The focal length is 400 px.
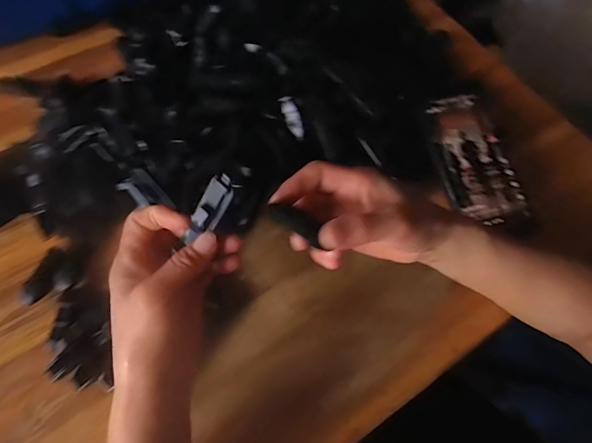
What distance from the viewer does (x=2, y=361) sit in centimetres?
32.0

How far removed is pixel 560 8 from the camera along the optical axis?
81.0cm

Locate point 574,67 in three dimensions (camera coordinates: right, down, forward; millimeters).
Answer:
(589, -325, 877)

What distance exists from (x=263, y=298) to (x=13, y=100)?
34.7 centimetres

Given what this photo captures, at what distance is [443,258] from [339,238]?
0.354ft

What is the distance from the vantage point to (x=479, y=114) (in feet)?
1.442

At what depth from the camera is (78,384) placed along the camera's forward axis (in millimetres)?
315

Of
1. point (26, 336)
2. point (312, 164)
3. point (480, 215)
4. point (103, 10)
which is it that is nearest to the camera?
point (312, 164)

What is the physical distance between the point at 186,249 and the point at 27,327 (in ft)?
0.633

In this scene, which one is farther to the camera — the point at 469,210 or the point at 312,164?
the point at 469,210

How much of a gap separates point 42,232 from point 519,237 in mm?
460

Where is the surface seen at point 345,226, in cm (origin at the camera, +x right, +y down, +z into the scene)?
(3.1, 0.3, 25.7)

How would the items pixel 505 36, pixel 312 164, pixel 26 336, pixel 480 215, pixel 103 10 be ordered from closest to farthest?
pixel 312 164
pixel 26 336
pixel 480 215
pixel 103 10
pixel 505 36

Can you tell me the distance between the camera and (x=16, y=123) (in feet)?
1.352

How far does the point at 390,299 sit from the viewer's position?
1.215 ft

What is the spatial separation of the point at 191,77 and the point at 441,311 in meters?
0.328

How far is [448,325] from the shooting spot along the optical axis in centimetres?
36.4

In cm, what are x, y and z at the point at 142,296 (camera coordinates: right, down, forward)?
(-9.2, 4.5, 23.7)

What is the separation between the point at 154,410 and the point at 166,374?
0.070 ft

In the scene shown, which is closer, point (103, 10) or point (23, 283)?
point (23, 283)

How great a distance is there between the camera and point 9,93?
0.428 m

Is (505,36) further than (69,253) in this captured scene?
Yes

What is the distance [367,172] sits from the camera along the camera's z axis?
29.0 cm
